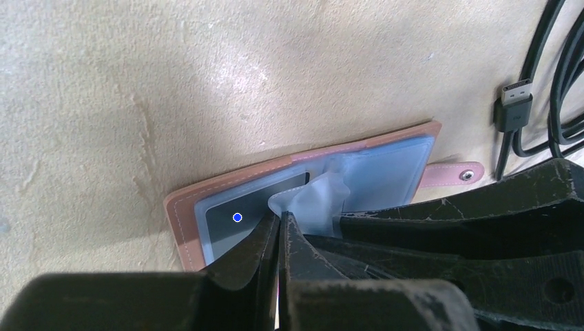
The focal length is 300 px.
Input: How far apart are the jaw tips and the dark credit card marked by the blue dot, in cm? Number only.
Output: 2.2
